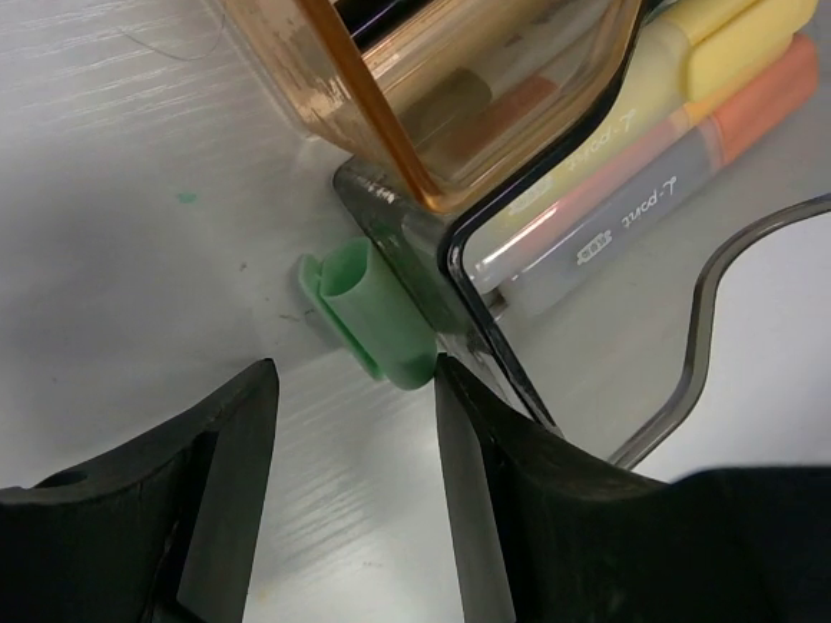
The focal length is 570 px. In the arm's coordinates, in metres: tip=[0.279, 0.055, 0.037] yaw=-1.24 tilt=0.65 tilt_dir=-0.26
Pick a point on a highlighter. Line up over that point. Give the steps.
Highlighter: pixel (788, 83)
Going straight down, the gripper lands at: (334, 347)
Offset right in the picture ≈ 0.133 m
Offset up in the picture ≈ 0.071 m
Picture right, in the arm's axes = (cos(yaw), sin(yaw)) = (cos(-1.24), sin(-1.24)) = (0.325, -0.946)
Picture up, in the arm's axes = (-sin(yaw), cos(yaw)) = (0.946, 0.325)
Move = offset right × picture right + offset up × picture up = 0.133 × (0.325, -0.946) + 0.071 × (0.946, 0.325) = (0.110, -0.103) m
Target = tip + move = (0.279, 0.055) + (0.110, -0.103) = (0.389, -0.048) m
Length of the move = √(0.110² + (-0.103)²) = 0.151 m
Lined up before moving (within 0.02 m)? 0.151 ≥ 0.02, so no
